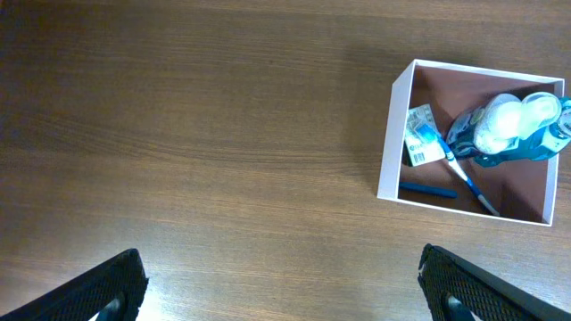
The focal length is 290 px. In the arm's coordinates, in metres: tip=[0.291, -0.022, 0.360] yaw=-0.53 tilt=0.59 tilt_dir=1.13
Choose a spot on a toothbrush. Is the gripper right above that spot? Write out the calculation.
Toothbrush: at (426, 133)
Going straight down, the gripper lands at: (298, 212)
Offset right in the picture ≈ 0.186 m
Offset up in the picture ≈ 0.118 m
Picture right, in the arm's axes = (cos(yaw), sin(yaw)) = (cos(-0.53), sin(-0.53)) = (0.863, -0.506)
Picture up, in the arm's axes = (-sin(yaw), cos(yaw)) = (0.506, 0.863)
Move = offset right * picture right + offset up * picture up = 0.186 * (0.863, -0.506) + 0.118 * (0.506, 0.863) = (0.220, 0.008) m
Goal = tip + move = (0.291, -0.022) + (0.220, 0.008) = (0.511, -0.014) m
Length of the move = sqrt(0.220^2 + 0.008^2) = 0.220 m
Lined up (within 0.02 m)? 0.220 >= 0.02, so no
